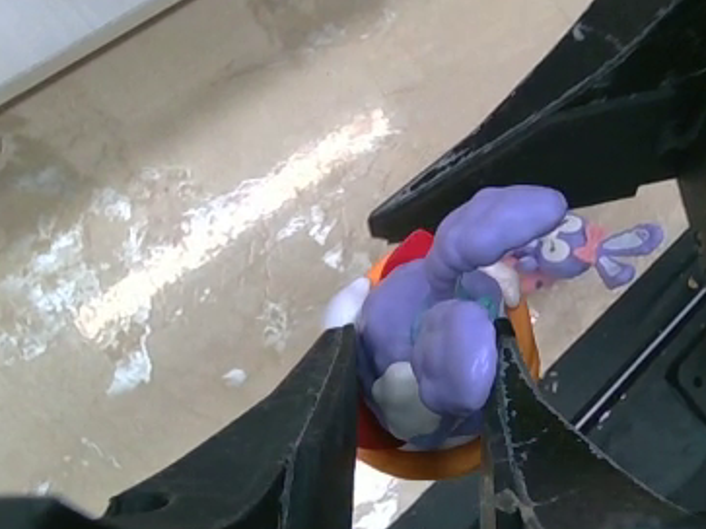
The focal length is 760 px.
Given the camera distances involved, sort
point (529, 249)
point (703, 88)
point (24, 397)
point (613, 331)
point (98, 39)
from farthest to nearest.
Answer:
point (613, 331)
point (529, 249)
point (24, 397)
point (98, 39)
point (703, 88)

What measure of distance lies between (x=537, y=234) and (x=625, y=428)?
34.6 cm

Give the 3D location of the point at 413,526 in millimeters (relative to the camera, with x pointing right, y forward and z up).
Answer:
(32, 394, -134)

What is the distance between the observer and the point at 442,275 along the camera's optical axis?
12.7cm

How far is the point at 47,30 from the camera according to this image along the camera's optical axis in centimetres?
33.4

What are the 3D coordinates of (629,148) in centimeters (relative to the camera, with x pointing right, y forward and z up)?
(6.2, 16.3, 2.6)

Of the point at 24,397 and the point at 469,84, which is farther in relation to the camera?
the point at 469,84

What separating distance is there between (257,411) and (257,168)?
0.315m

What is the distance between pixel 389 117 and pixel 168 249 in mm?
140

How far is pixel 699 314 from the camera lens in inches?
17.61

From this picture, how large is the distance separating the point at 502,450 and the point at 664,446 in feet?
1.252

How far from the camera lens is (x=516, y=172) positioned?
165mm

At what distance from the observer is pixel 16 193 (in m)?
0.384

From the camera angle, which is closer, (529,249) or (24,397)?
(24,397)

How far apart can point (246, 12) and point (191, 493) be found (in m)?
0.384

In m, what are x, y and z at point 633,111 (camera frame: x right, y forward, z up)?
(0.057, 0.148, 0.031)

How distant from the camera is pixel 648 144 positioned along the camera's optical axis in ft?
0.538

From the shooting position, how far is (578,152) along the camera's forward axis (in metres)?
0.160

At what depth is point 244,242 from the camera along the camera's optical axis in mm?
401

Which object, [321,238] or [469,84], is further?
[469,84]

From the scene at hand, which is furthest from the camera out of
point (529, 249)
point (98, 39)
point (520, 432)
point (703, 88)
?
point (529, 249)

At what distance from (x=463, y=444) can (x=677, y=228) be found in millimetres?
354

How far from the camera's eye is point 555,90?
147mm
